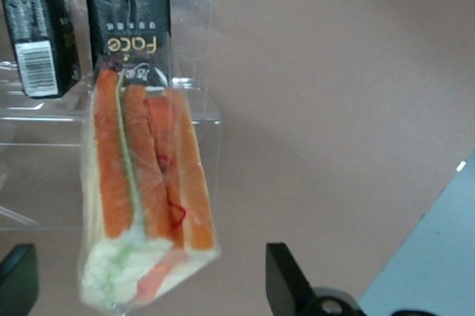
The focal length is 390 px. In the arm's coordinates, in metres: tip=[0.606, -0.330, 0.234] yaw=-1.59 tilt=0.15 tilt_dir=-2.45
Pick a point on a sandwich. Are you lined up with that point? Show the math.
Sandwich: pixel (145, 194)
Spot straight below the gripper: (155, 247)
Gap right in the picture ≈ -0.003 m
Gap up in the picture ≈ 0.022 m
Picture right, in the arm's axes = (cos(yaw), sin(yaw)) = (cos(-1.59), sin(-1.59)) = (-0.019, -1.000)
Picture up, in the arm's axes = (-sin(yaw), cos(yaw)) = (1.000, -0.019)
Move = gap right × picture right + gap up × picture up = -0.003 × (-0.019, -1.000) + 0.022 × (1.000, -0.019) = (0.022, 0.003) m
Goal = tip + move = (0.606, -0.330) + (0.022, 0.003) = (0.628, -0.327) m
Distance to move = √(0.022² + 0.003²) = 0.022 m
Lined up (within 0.02 m)? 0.022 ≥ 0.02, so no
